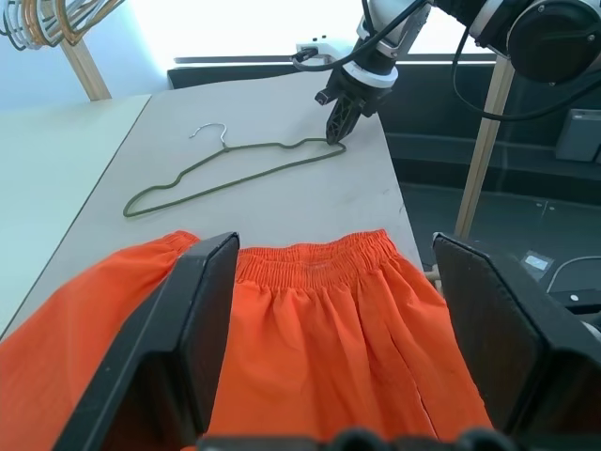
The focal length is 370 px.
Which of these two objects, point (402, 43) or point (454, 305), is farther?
point (402, 43)

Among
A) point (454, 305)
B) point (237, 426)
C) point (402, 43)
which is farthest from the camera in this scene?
point (402, 43)

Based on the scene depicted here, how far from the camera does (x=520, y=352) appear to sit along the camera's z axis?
0.066 meters

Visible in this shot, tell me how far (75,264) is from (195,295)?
0.391 metres

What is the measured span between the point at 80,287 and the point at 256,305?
6.02 inches

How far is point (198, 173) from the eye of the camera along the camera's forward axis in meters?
0.481

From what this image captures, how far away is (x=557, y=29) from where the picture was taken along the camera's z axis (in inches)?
10.58

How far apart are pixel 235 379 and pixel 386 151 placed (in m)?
0.315

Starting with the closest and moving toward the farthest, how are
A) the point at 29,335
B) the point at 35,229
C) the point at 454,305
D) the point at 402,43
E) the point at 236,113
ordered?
the point at 454,305 → the point at 29,335 → the point at 402,43 → the point at 35,229 → the point at 236,113

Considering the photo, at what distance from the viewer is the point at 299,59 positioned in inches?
17.18

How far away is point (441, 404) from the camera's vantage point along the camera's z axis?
0.715 ft

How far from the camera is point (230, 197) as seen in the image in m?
0.436

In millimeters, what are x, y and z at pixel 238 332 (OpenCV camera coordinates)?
(-44, 78, 273)

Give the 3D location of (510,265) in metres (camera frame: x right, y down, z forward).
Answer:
(0.044, 0.008, 0.076)

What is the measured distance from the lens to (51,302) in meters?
0.310

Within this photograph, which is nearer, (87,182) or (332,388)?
(332,388)

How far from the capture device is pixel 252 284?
31.0 cm

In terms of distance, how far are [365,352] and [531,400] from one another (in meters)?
0.192

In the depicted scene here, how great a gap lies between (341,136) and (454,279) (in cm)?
39.4

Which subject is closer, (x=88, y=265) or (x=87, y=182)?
(x=88, y=265)

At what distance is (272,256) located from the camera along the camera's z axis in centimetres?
34.6

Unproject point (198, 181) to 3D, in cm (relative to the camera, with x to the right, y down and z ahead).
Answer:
(-12.6, -5.7, 46.7)

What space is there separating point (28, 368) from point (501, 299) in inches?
13.12
